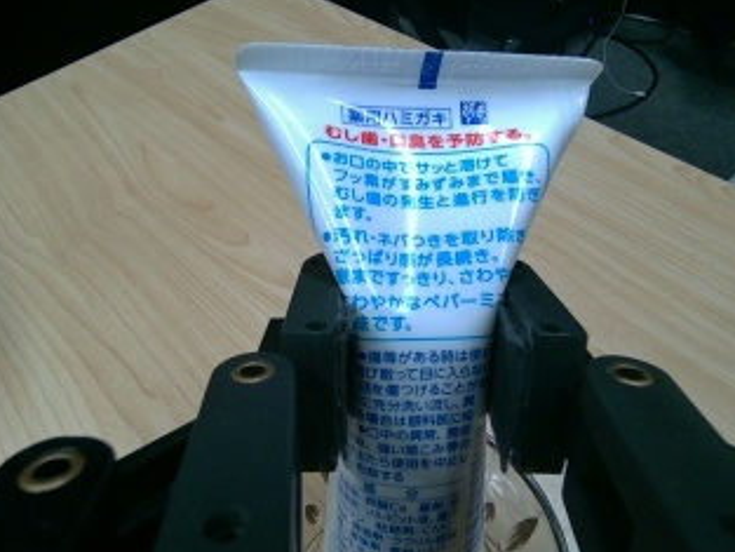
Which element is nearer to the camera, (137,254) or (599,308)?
(599,308)

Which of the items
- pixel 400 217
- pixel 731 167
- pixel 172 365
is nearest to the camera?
pixel 400 217

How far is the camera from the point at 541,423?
77 mm

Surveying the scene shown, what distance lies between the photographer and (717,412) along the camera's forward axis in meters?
0.230

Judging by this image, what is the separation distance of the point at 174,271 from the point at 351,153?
24.4 cm

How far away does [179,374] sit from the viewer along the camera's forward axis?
0.856 ft

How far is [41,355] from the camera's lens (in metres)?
0.275

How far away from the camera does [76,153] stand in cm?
37.6

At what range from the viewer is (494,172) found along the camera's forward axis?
0.278 feet

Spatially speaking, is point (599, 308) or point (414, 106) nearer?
point (414, 106)

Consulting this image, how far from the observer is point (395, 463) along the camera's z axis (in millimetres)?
88

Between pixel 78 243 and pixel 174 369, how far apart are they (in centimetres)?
12.4

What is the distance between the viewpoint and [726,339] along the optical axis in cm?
25.1

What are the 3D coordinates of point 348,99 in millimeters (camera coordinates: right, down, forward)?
(-3, -30, 86)

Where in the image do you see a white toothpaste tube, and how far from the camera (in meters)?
(419, 205), 0.084 meters

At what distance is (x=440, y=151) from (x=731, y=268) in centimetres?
26.8

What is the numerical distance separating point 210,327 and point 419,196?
218mm

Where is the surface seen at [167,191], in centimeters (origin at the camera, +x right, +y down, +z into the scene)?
(-13.5, -5.7, 34.5)
